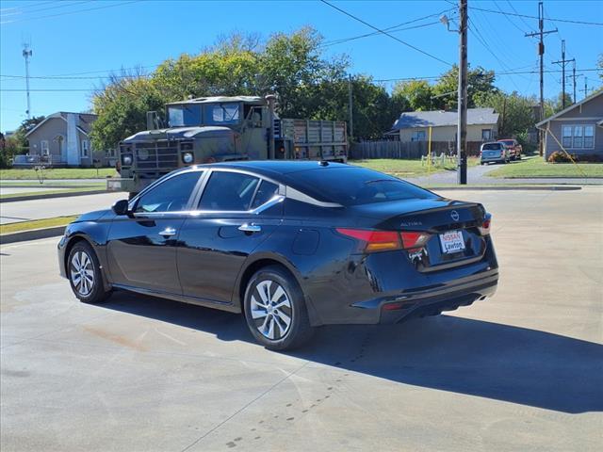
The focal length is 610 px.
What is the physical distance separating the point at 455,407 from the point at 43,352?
368 centimetres

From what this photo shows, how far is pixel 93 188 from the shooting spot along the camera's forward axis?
1097 inches

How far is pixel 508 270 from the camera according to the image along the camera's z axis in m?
8.18

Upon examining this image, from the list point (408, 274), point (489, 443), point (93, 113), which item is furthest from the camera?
point (93, 113)

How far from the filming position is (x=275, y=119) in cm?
1620

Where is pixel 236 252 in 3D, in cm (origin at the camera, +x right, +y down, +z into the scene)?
(-57, 24, 539)

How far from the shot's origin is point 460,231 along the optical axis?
5.13 metres

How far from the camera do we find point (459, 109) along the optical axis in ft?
88.5

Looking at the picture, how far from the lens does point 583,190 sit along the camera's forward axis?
824 inches

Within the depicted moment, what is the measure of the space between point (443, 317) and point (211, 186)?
8.74ft

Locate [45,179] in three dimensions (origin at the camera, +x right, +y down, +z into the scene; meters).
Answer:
(-17.13, -3.12, 40.91)

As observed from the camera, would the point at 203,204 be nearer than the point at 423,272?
No

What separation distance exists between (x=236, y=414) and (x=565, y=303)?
408 cm

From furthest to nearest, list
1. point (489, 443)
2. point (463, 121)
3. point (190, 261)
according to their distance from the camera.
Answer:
1. point (463, 121)
2. point (190, 261)
3. point (489, 443)

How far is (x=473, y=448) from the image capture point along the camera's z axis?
11.4ft

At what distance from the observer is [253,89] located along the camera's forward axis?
203 ft

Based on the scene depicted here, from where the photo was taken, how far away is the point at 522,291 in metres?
7.08

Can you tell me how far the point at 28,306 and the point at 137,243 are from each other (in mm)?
1838

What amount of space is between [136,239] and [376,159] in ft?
181

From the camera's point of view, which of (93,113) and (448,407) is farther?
(93,113)

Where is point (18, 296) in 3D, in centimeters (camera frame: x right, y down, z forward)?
(-356, 88, 767)

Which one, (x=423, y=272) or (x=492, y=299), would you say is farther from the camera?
(x=492, y=299)

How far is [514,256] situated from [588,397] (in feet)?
17.1
